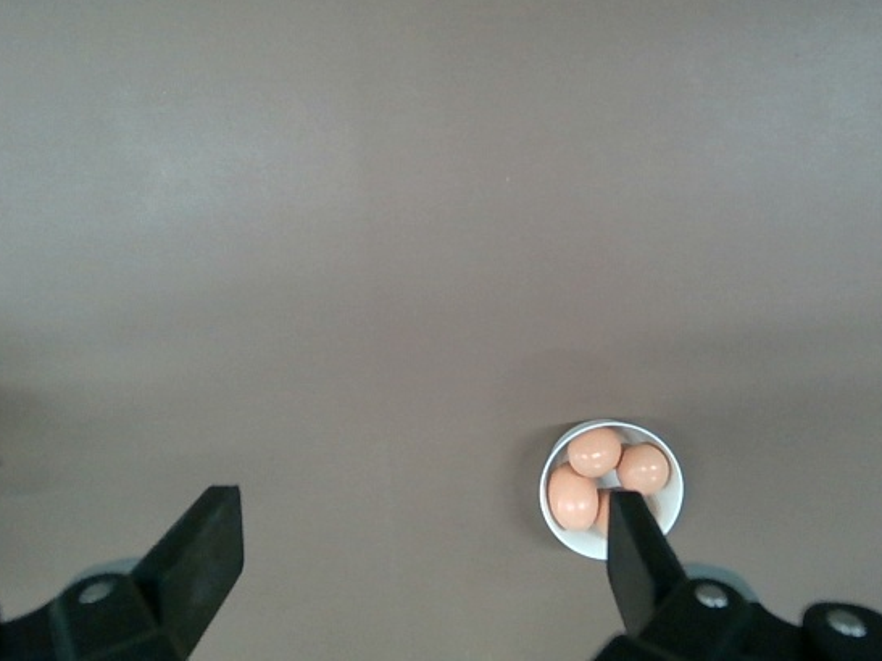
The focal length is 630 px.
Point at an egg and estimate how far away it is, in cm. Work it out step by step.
Position in the image: (594, 452)
Edges: (569, 461), (620, 444)
Apparent size = √((620 - 569)² + (461 - 444)²) = 54 px
True size ≈ 4.4 cm
Depth = focal length × true size / apparent size = 630 × 4.4 / 54 = 51.3 cm
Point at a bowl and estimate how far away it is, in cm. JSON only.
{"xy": [666, 503], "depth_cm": 51.7}
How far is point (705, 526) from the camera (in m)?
0.559
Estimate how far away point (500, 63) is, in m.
0.529
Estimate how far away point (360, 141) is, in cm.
53.6
